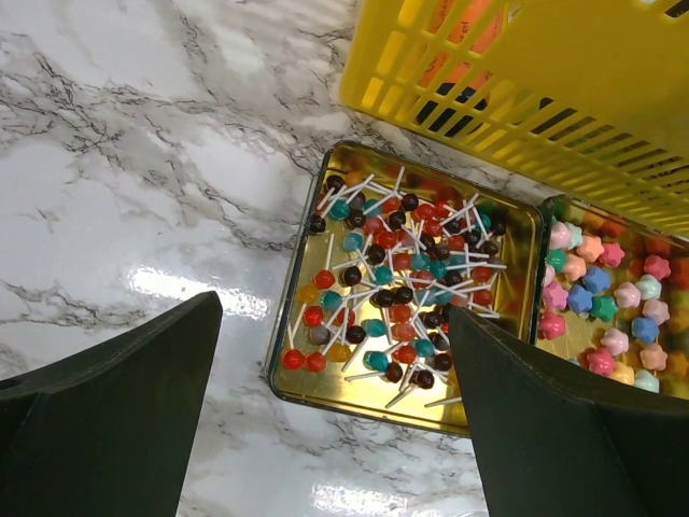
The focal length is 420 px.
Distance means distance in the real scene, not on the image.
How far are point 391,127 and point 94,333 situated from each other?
0.27 m

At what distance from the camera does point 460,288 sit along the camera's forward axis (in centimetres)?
33.1

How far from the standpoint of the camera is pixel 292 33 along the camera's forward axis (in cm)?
34.3

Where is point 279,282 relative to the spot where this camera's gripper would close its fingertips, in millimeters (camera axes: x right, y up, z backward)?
(-43, 5, -158)

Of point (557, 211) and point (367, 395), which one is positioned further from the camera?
point (557, 211)

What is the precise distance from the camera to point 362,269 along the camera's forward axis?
0.32 meters

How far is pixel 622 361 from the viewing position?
367 mm

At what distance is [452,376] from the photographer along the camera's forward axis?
1.049 ft

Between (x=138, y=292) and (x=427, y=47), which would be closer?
(x=427, y=47)

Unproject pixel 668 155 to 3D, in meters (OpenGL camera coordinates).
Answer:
(0.221, 0.074, -0.287)

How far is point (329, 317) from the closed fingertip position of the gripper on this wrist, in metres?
0.15

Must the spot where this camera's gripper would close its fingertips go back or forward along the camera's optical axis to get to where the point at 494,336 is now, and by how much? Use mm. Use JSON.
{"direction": "back", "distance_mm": 41}

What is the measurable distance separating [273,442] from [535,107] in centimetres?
28.6

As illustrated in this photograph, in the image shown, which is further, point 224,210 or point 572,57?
point 224,210

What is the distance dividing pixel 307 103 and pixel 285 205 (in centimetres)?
8.7

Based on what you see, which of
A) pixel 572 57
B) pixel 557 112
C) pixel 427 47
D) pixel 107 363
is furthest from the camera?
pixel 557 112

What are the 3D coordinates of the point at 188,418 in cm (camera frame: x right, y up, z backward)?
(-4.7, -4.6, -12.4)

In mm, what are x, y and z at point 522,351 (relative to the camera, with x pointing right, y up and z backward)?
(41, -21, -98)

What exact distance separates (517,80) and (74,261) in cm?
30.1

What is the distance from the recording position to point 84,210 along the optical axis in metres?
0.28

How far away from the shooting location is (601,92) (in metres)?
0.24

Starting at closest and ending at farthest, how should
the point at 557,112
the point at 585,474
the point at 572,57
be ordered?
the point at 585,474 < the point at 572,57 < the point at 557,112

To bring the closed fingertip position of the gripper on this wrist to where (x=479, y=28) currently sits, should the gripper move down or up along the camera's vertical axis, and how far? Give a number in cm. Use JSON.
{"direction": "up", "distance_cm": 14.2}

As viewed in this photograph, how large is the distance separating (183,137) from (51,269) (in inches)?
4.94

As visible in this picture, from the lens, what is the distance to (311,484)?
0.29 metres

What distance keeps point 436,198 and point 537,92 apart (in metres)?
0.11

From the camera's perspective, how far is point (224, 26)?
1.078 feet
